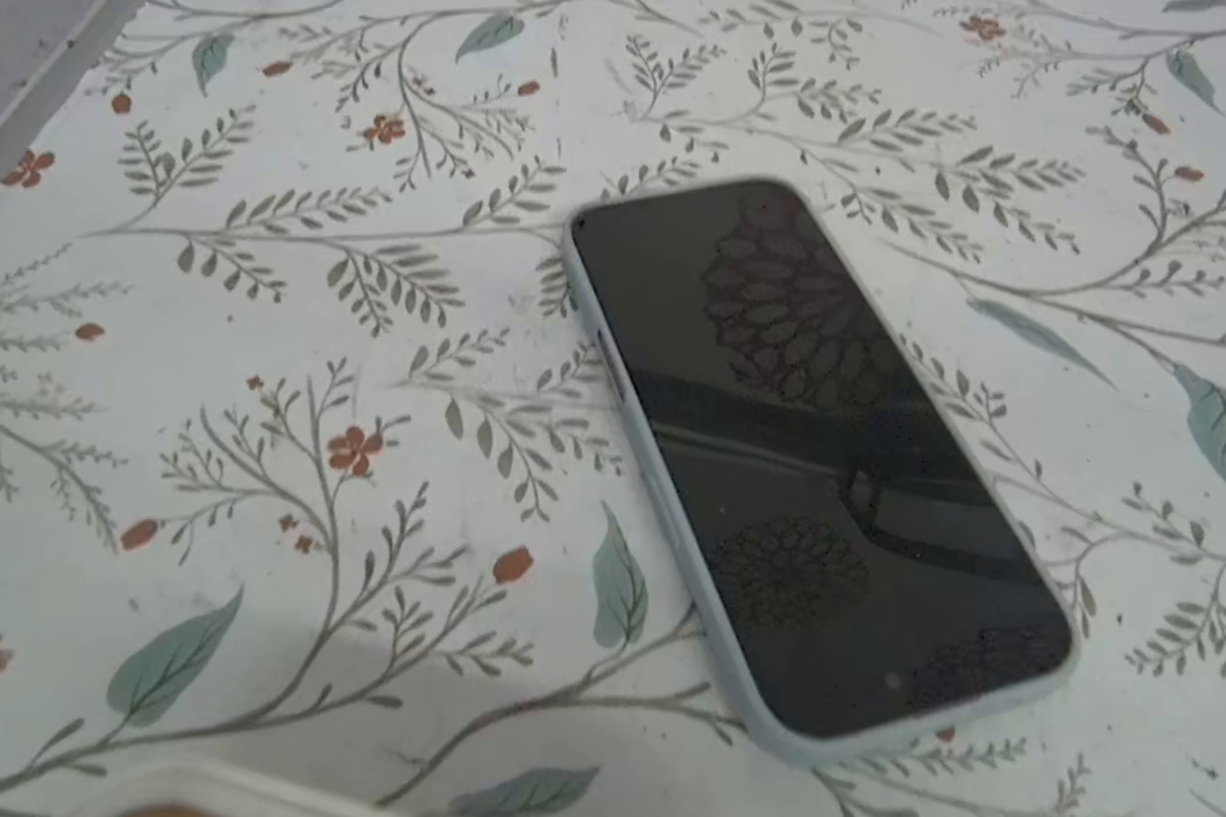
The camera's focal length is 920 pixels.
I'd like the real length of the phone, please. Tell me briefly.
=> 14.0 centimetres, roughly.
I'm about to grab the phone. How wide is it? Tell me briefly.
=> Roughly 7.0 centimetres.
